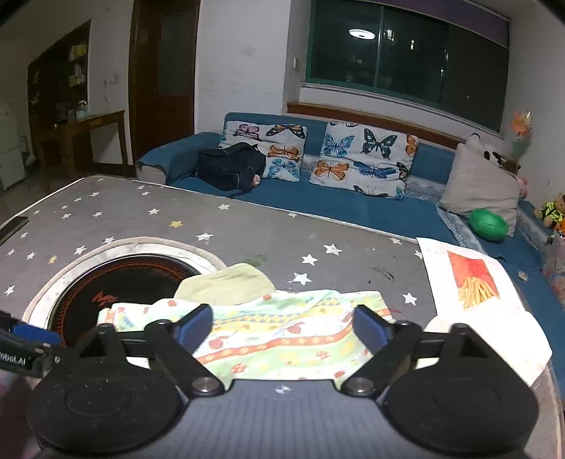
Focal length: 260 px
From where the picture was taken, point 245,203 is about 0.53 metres away.
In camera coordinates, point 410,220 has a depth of 1.29 metres.
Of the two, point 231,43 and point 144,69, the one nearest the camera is point 231,43.
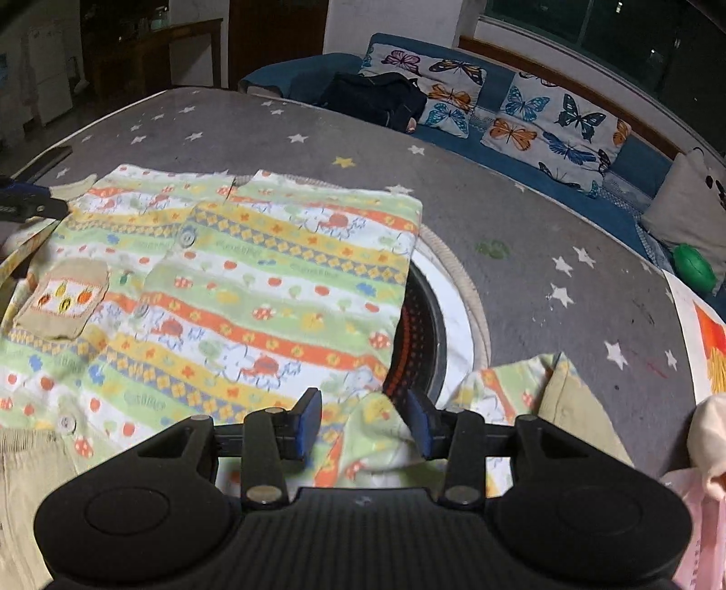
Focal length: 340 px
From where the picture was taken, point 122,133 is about 0.36 metres away.
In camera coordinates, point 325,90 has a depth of 1.17 metres.
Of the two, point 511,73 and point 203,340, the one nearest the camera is point 203,340.
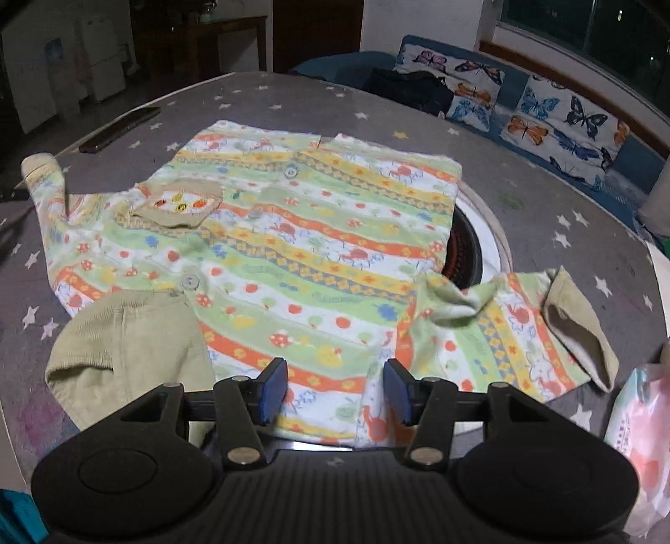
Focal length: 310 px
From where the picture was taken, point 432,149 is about 0.37 metres away.
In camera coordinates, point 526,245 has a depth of 0.26 metres.
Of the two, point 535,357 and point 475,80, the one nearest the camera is point 535,357.
